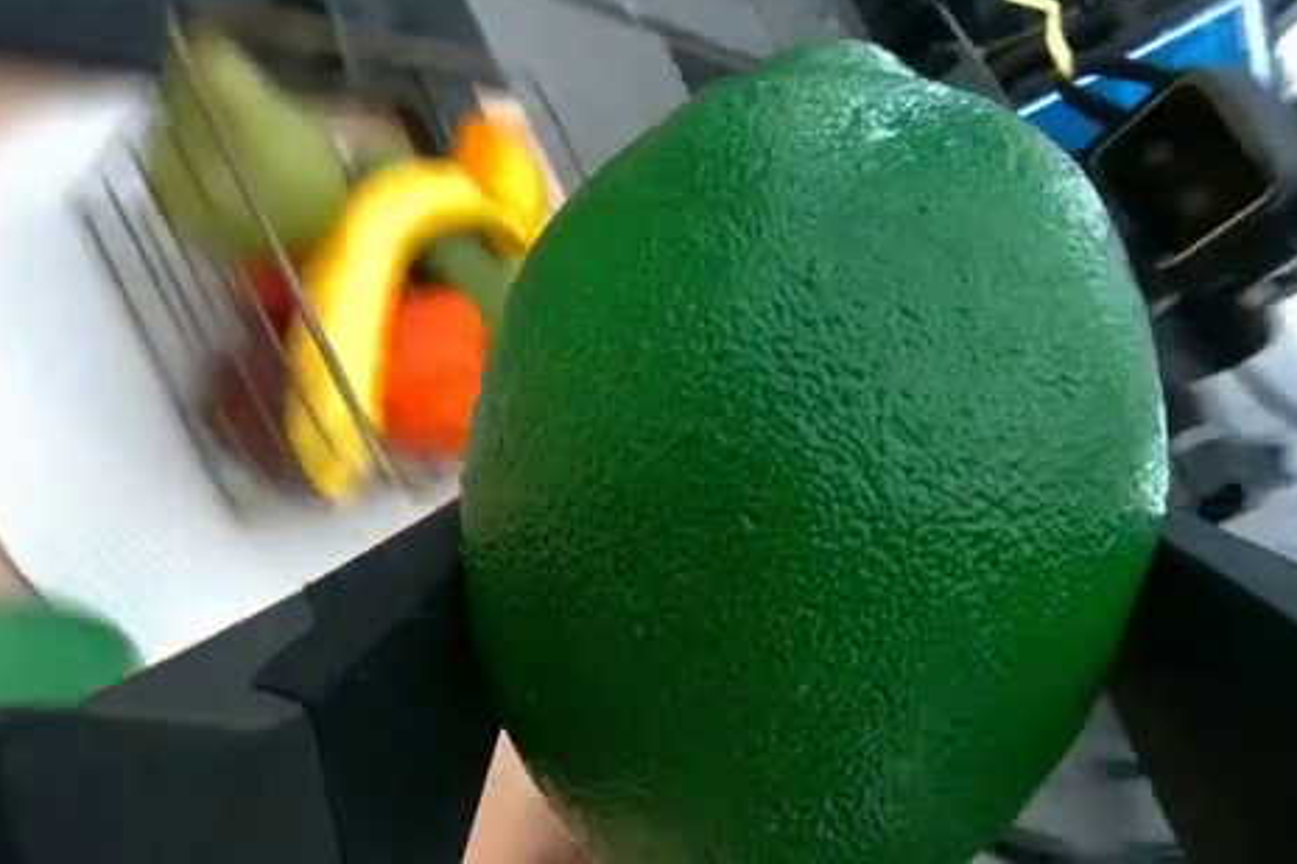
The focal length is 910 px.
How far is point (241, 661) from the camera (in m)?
0.064
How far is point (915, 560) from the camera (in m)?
0.068
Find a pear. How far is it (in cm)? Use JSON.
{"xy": [278, 141], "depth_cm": 38.0}
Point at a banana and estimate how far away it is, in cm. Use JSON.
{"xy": [420, 202], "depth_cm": 44.4}
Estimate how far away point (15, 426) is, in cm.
35.7
